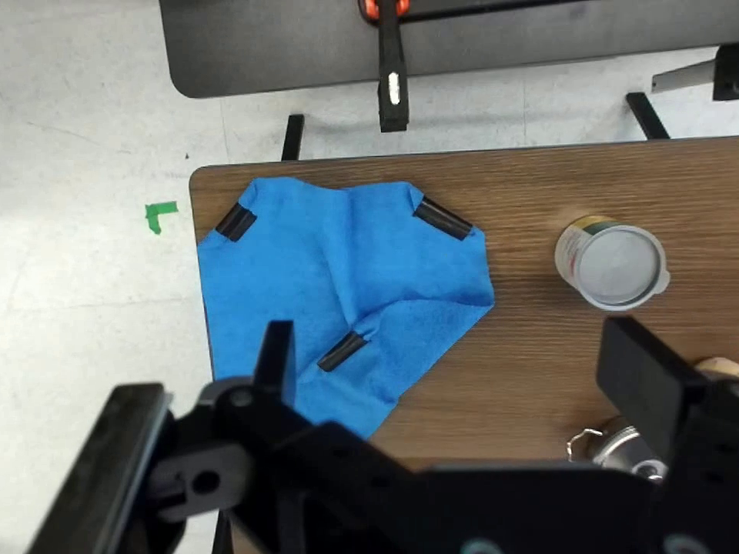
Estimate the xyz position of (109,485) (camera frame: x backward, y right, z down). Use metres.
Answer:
(-0.088, -0.041, 0.033)

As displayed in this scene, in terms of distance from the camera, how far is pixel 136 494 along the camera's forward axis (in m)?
0.087

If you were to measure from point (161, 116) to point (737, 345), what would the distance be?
1.044m

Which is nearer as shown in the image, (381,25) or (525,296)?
(381,25)

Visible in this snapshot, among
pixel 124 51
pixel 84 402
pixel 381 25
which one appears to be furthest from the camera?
pixel 84 402

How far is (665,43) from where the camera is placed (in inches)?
14.74

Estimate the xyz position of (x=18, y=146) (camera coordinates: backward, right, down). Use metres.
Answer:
(-1.166, -0.732, -0.273)

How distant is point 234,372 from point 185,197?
28.78 inches

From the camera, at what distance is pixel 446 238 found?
0.470 metres

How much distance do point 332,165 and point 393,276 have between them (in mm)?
108

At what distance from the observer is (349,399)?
517 mm

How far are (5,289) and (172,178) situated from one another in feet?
1.581

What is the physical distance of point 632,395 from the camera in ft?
0.475

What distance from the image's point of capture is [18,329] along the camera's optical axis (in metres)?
1.276

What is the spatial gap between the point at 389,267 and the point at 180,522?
383 mm

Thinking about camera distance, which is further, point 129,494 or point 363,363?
point 363,363

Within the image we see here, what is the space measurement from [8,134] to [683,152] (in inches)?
48.84

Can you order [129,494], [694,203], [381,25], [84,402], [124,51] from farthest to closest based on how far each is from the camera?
[84,402] > [124,51] > [694,203] > [381,25] > [129,494]

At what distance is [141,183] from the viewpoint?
45.85 inches

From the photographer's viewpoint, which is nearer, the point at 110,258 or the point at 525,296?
the point at 525,296

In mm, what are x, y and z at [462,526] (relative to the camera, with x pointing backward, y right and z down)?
(-72, 12, 32)

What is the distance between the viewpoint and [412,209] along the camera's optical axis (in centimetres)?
46.7

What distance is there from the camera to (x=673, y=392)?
0.128 m
